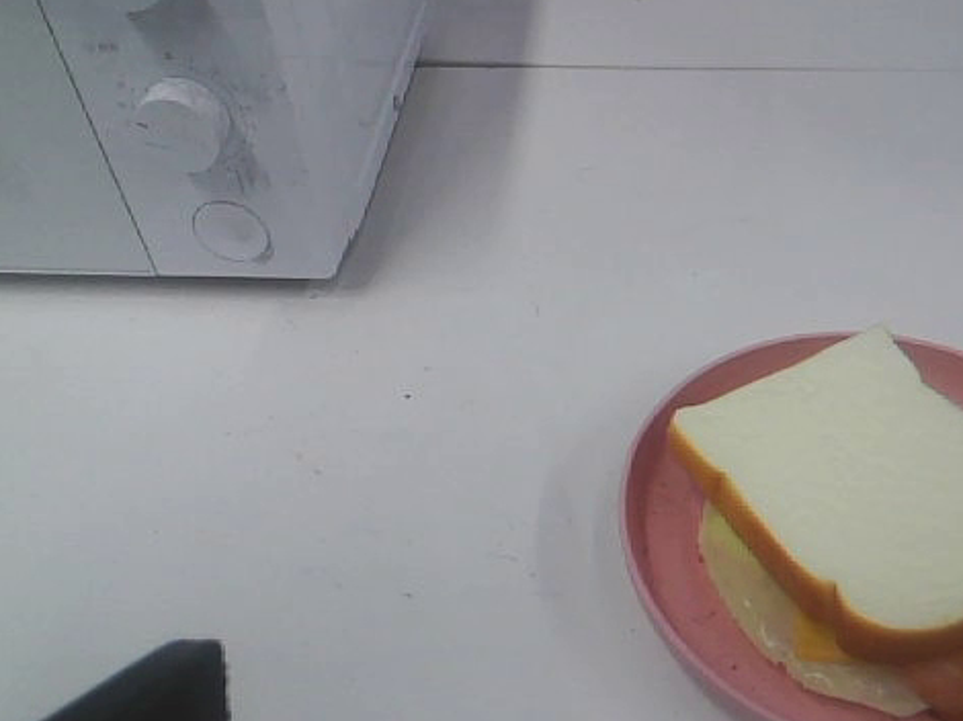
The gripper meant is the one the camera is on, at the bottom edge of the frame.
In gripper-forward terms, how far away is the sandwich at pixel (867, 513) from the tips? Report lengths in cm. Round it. 24
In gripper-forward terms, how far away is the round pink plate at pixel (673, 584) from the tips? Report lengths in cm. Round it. 26
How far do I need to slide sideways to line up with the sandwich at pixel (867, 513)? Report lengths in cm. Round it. right 10
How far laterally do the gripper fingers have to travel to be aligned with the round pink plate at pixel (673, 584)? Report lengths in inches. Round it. right 1
